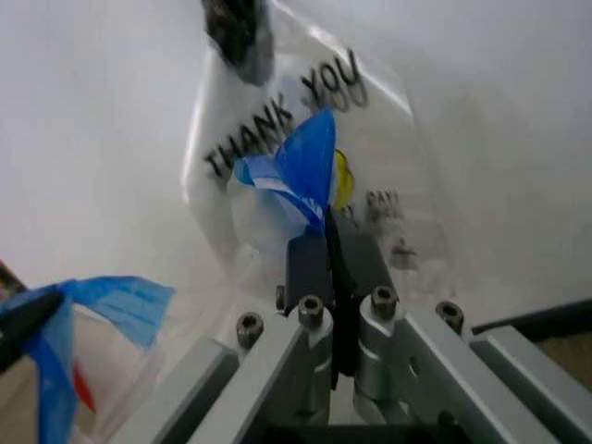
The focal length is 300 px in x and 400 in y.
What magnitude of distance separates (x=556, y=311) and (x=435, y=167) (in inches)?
11.12

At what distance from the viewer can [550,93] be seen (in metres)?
0.350

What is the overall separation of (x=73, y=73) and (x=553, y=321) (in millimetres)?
820

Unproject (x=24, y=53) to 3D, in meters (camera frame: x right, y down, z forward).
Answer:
(-0.420, -0.199, 0.463)

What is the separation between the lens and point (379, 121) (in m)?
0.340

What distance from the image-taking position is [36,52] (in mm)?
458

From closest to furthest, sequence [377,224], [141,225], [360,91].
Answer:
[360,91], [377,224], [141,225]

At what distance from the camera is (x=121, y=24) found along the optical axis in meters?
0.415

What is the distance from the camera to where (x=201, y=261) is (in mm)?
581

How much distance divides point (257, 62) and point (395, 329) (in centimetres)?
35.2

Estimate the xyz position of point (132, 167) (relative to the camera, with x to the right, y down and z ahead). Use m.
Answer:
(-0.280, -0.072, 0.519)

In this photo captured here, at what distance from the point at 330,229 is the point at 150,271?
599 mm

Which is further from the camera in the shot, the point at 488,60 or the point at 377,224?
the point at 377,224

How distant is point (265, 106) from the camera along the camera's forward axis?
15.77 inches

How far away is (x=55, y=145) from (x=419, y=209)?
2.010 ft

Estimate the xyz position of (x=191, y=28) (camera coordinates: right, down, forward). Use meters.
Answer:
(-0.136, -0.195, 0.398)

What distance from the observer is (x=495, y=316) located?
50.4cm

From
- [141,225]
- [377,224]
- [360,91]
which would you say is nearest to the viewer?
[360,91]

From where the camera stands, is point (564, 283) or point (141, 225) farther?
point (141, 225)

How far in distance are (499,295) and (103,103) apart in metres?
0.681

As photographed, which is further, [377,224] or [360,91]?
[377,224]

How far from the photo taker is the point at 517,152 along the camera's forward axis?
0.385 m

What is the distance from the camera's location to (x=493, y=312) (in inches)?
19.73
